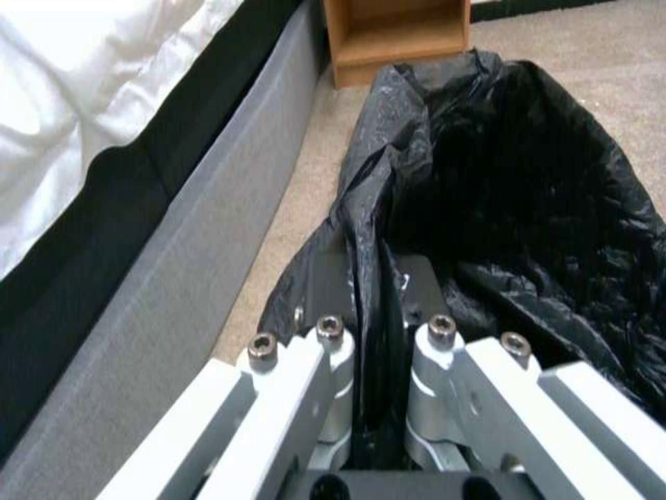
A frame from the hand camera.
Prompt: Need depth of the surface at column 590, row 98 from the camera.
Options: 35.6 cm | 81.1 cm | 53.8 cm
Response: 81.1 cm

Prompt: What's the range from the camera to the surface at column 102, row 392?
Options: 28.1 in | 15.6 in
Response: 15.6 in

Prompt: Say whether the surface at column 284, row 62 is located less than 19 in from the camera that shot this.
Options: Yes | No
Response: No

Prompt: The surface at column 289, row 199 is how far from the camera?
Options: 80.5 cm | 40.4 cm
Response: 80.5 cm

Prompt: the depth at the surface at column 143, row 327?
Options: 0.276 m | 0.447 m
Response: 0.447 m

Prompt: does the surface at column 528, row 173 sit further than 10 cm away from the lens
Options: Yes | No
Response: Yes

